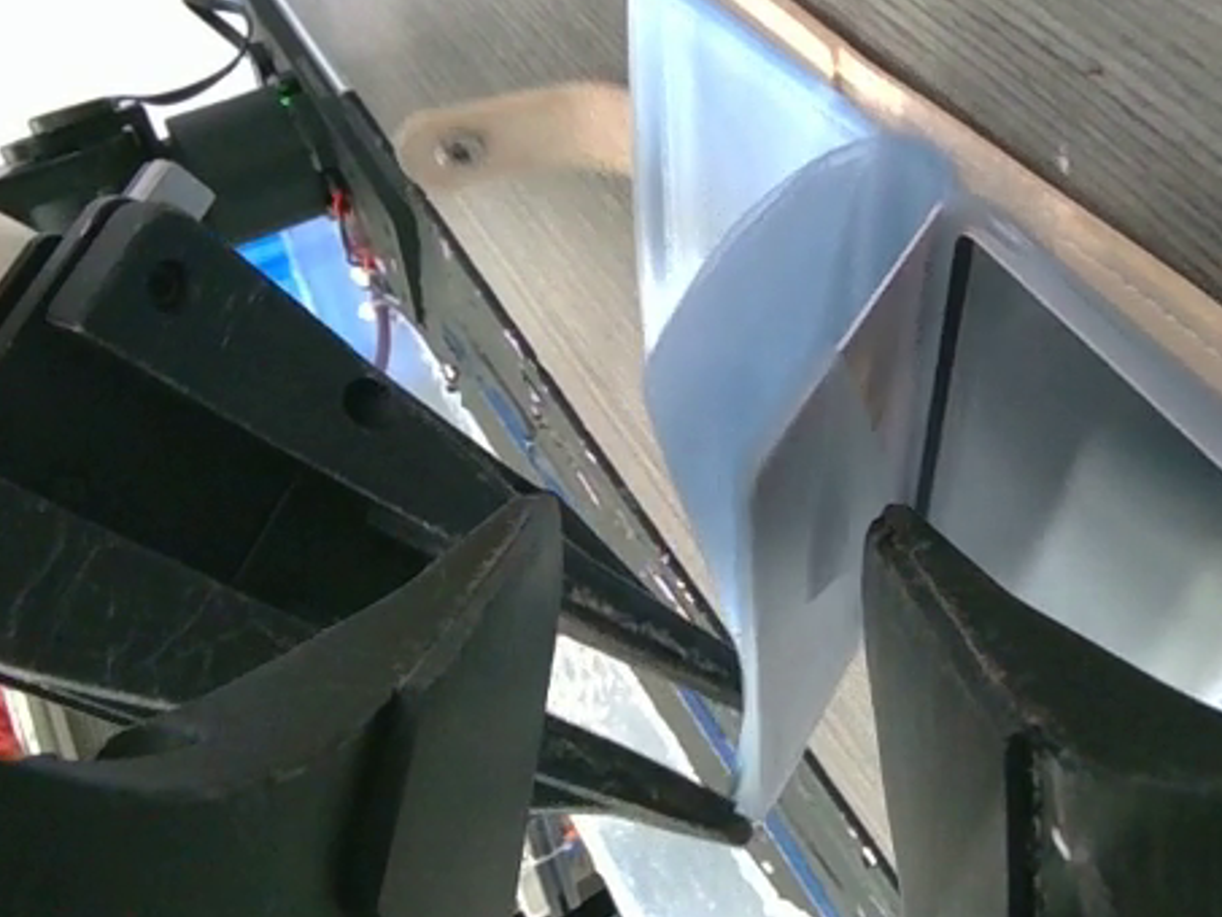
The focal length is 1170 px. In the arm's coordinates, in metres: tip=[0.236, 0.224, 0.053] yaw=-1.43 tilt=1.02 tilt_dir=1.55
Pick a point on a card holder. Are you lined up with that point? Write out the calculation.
Card holder: at (1107, 505)
Going straight down, the gripper lands at: (840, 457)
Error right in the image ~ 0.028 m
Error up in the image ~ 0.004 m
Image right, in the arm's axes = (cos(yaw), sin(yaw)) = (cos(-1.43), sin(-1.43)) = (0.140, -0.990)
Image up, in the arm's axes = (-sin(yaw), cos(yaw)) = (0.990, 0.140)
Move = error right * image right + error up * image up = 0.028 * (0.140, -0.990) + 0.004 * (0.990, 0.140) = (0.008, -0.027) m
New position = tip + move = (0.236, 0.224) + (0.008, -0.027) = (0.244, 0.197) m
Distance to move = sqrt(0.008**2 + (-0.027)**2) = 0.028 m
Lined up (within 0.02 m)? 0.028 >= 0.02, so no
